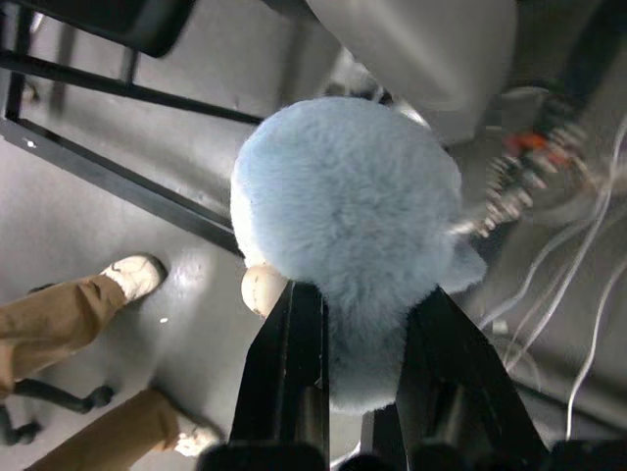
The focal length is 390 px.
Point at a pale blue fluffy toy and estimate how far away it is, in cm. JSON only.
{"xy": [347, 211], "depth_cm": 7.6}
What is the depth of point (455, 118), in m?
0.306
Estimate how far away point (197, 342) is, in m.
0.928
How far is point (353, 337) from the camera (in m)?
0.078
